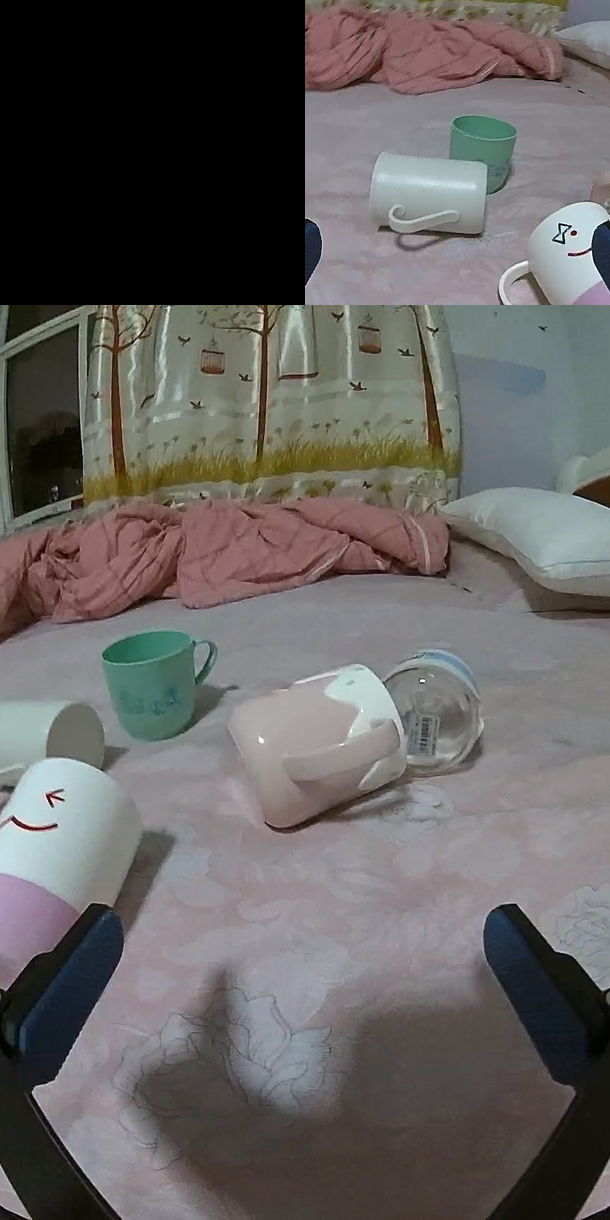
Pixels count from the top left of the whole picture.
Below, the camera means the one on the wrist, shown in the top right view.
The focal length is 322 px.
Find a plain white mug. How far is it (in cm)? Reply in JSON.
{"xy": [430, 198], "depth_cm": 29.9}
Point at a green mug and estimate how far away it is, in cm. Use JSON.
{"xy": [482, 146], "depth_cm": 40.3}
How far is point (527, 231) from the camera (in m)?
0.33
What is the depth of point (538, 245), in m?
0.22
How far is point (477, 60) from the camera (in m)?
1.16
